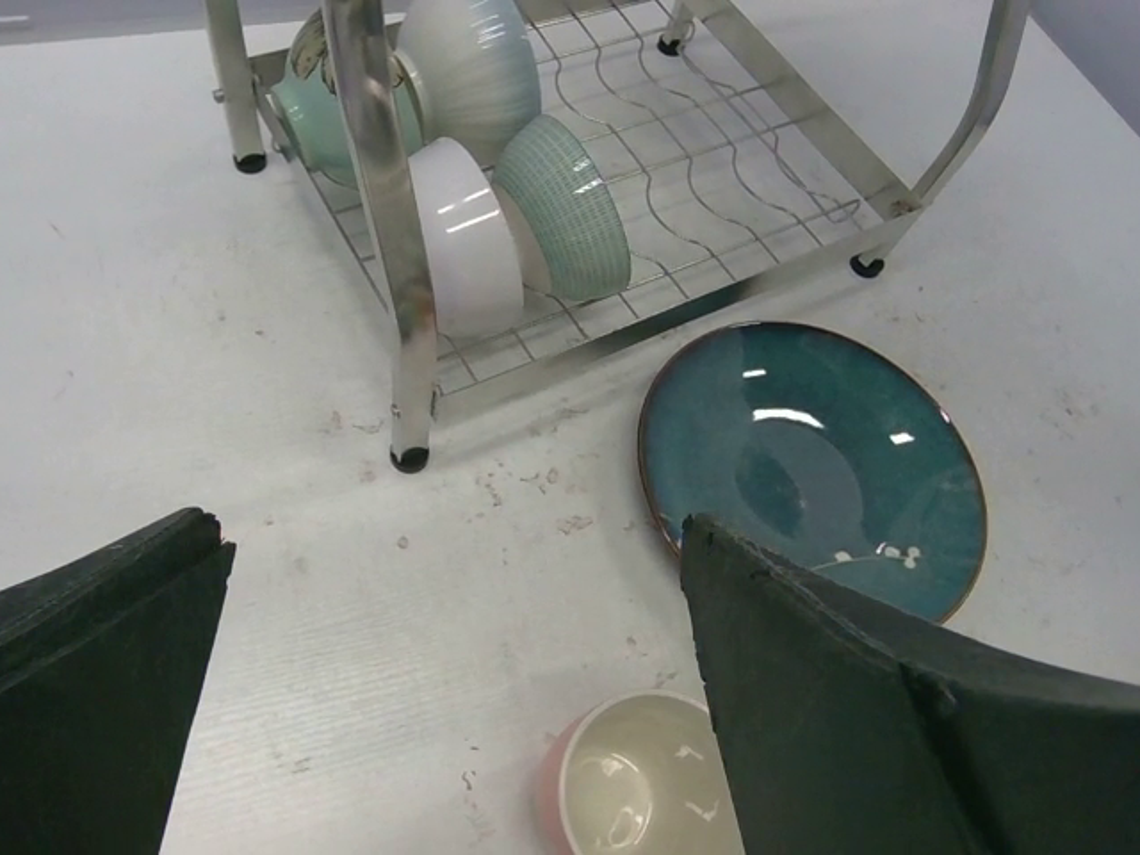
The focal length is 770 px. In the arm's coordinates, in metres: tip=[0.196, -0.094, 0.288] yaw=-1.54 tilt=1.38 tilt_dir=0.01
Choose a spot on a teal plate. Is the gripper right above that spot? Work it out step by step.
Teal plate: at (814, 469)
Spot straight below the gripper: (398, 724)
Gap right in the image: about 0.250 m
Gap up in the image: about 0.154 m
Image right, in the arm's axes = (cos(yaw), sin(yaw)) = (cos(-1.54), sin(-1.54)) = (0.031, -1.000)
Image up, in the arm's axes = (-sin(yaw), cos(yaw)) = (1.000, 0.031)
Move = gap right * image right + gap up * image up = 0.250 * (0.031, -1.000) + 0.154 * (1.000, 0.031) = (0.162, -0.245) m
New position = tip + move = (0.196, -0.094) + (0.162, -0.245) = (0.358, -0.339) m
Length of the move = sqrt(0.162^2 + (-0.245)^2) = 0.294 m
Lined up (within 0.02 m)? 0.294 >= 0.02, so no
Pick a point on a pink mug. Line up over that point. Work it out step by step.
Pink mug: at (635, 775)
Spot straight below the gripper: (398, 724)
Gap right in the image: about 0.119 m
Gap up in the image: about -0.023 m
Image right, in the arm's axes = (cos(yaw), sin(yaw)) = (cos(-1.54), sin(-1.54)) = (0.031, -1.000)
Image up, in the arm's axes = (-sin(yaw), cos(yaw)) = (1.000, 0.031)
Move = gap right * image right + gap up * image up = 0.119 * (0.031, -1.000) + (-0.023) * (1.000, 0.031) = (-0.019, -0.120) m
New position = tip + move = (0.196, -0.094) + (-0.019, -0.120) = (0.177, -0.214) m
Length of the move = sqrt((-0.019)^2 + (-0.120)^2) = 0.121 m
Lined up before moving (within 0.02 m)? 0.121 >= 0.02, so no
